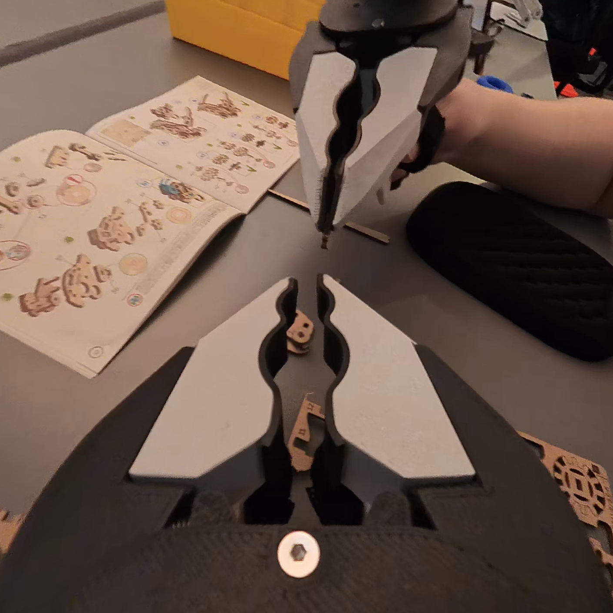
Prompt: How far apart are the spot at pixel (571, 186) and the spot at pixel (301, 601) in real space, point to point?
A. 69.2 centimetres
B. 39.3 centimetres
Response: B

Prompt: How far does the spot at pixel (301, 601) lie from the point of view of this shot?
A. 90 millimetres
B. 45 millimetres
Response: B

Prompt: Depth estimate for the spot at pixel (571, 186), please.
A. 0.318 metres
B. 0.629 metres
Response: A

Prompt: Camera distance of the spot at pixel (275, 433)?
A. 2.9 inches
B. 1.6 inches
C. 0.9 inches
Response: A

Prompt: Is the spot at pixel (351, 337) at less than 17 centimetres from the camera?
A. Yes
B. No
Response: A

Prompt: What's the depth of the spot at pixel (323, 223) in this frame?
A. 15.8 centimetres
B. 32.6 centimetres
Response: A

